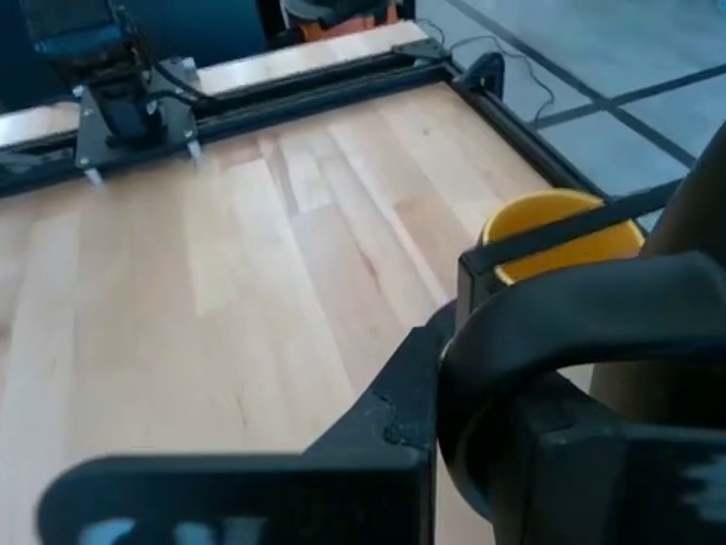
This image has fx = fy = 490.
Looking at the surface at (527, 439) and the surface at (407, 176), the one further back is the surface at (407, 176).
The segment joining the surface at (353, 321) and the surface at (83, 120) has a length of 42 centimeters.
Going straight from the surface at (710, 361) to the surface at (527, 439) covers 4 centimeters.
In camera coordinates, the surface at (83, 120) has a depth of 58 centimeters.
